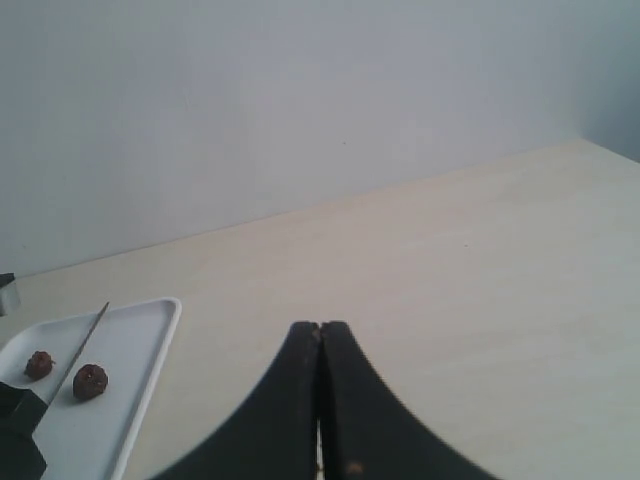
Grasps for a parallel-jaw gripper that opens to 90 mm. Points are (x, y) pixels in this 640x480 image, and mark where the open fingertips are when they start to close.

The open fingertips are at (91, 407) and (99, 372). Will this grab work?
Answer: Yes

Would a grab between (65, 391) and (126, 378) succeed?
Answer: Yes

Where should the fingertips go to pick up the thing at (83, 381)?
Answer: [[57, 404], [127, 381]]

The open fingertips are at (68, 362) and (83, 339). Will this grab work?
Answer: No

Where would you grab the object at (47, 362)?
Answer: [[14, 384], [68, 358]]

